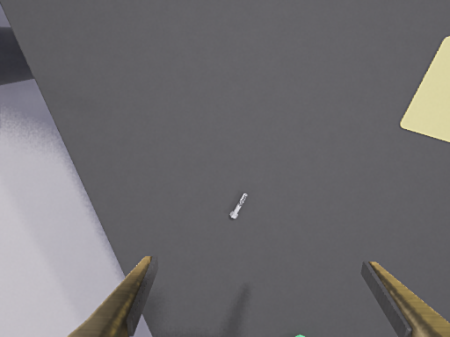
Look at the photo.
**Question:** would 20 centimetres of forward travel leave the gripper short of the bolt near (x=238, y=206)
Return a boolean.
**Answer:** false

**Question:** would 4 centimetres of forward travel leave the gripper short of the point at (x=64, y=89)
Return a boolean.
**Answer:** true

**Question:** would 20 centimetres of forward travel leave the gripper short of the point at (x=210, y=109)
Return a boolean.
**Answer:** false

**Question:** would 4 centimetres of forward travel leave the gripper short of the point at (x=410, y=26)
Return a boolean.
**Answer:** true

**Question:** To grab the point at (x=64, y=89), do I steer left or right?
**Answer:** left

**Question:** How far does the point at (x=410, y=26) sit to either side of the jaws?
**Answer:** right: 8.6 centimetres

